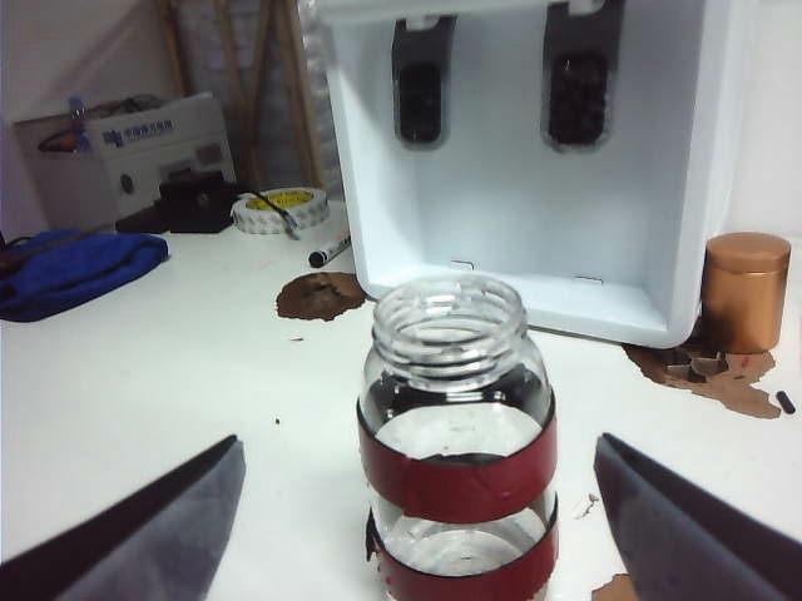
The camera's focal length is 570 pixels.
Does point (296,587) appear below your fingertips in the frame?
Yes.
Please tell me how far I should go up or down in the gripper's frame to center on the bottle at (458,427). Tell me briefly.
The gripper should go 1.2 inches down.
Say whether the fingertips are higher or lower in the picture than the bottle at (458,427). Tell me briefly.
The fingertips are lower in the picture.
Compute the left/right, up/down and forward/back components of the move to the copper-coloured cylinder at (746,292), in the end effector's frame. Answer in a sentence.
It's 8.2 inches to the right, 3.8 inches down and 9.5 inches forward in the gripper's frame.
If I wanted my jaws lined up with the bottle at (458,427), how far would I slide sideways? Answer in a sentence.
The side-to-side move that centers the gripper on the bottle at (458,427) is 0.8 inches to the right.
